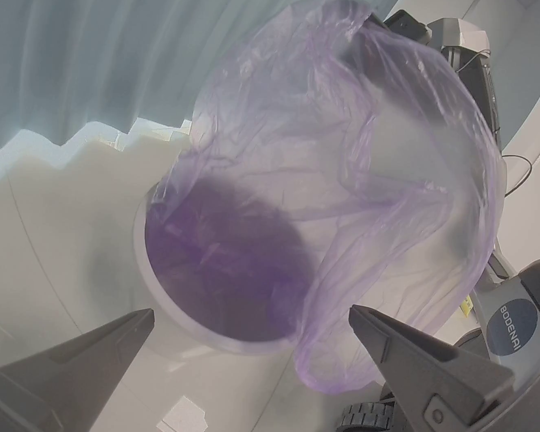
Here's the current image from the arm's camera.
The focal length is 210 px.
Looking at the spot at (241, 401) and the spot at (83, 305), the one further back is the spot at (241, 401).
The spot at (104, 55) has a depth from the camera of 0.34 m.
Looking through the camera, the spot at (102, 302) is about 0.28 m away.
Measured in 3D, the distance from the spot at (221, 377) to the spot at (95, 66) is 0.75 m.
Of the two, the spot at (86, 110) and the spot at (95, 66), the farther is the spot at (86, 110).
